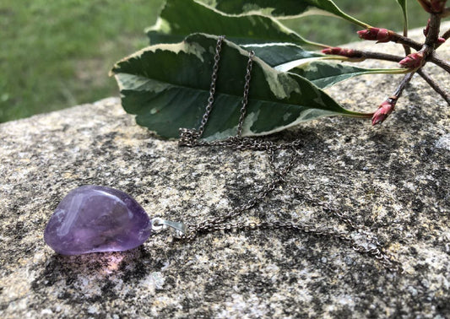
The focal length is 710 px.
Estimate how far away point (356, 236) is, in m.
0.17
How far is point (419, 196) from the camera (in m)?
0.18
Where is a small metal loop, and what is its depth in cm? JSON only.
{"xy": [169, 224], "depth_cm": 17.6}
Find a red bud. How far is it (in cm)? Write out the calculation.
Pixel: (341, 52)
Edges: (322, 50), (361, 55)
Size in pixels = sqrt((361 - 322)^2 + (55 - 50)^2) = 39 px
True size ≈ 1.1 cm
Distance from the camera = focal length * true size / size in pixels = 710 * 1.1 / 39 = 20.0 cm
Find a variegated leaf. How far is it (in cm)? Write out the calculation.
Pixel: (187, 89)
Edges: (116, 77), (365, 115)
Size in pixels = sqrt((365 - 116)^2 + (115 - 77)^2) = 252 px
True size ≈ 7.3 cm
Distance from the camera = focal length * true size / size in pixels = 710 * 7.3 / 252 = 20.6 cm
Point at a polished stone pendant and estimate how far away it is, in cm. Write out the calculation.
Pixel: (97, 222)
Edges: (46, 227), (149, 218)
Size in pixels = sqrt((149 - 46)^2 + (227 - 218)^2) = 103 px
True size ≈ 2.5 cm
Distance from the camera = focal length * true size / size in pixels = 710 * 2.5 / 103 = 17.2 cm
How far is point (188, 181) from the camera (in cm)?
19.5
